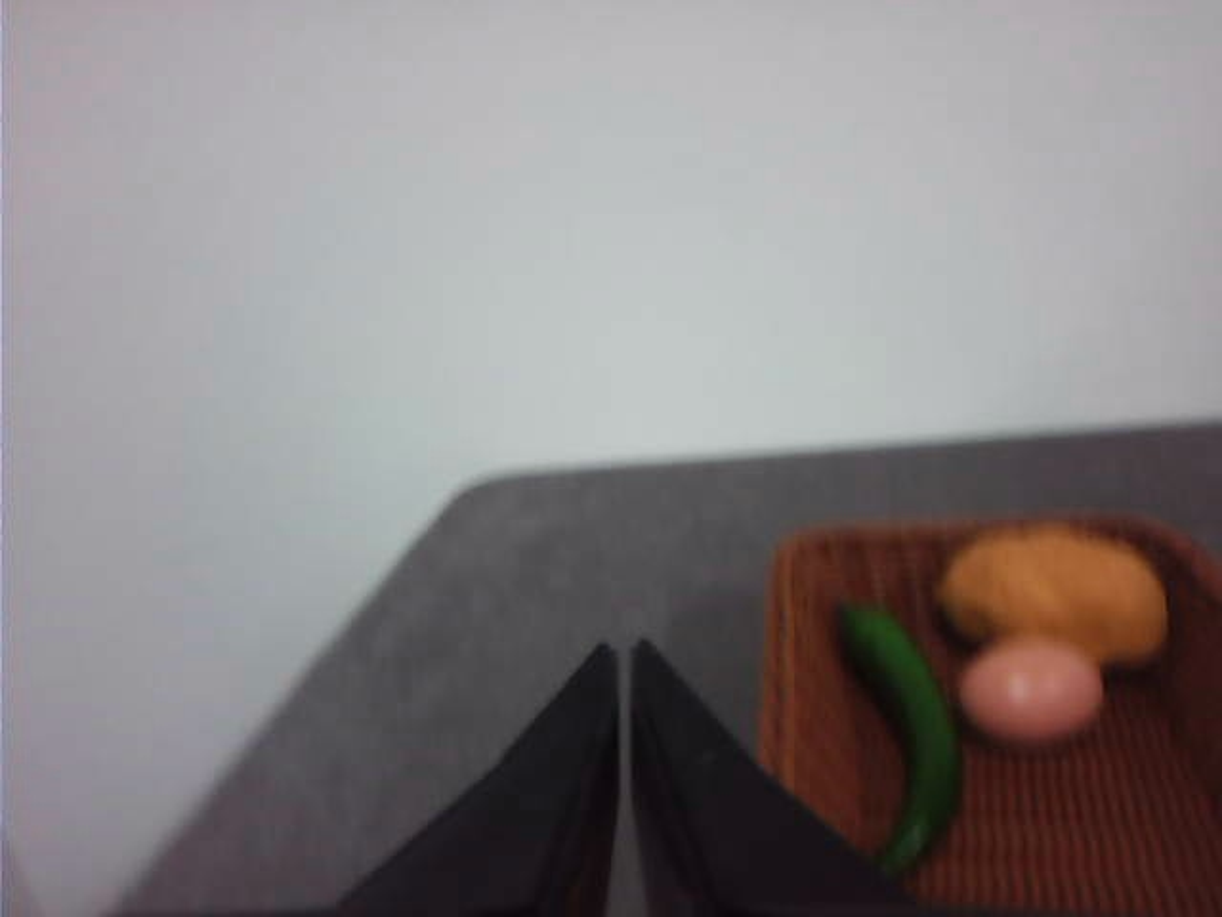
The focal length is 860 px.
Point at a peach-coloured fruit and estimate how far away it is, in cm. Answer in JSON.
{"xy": [1030, 690], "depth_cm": 35.4}
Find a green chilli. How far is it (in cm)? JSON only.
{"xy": [909, 736], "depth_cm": 35.5}
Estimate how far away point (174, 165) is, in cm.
72.4
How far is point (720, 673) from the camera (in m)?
0.47
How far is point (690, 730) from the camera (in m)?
0.10
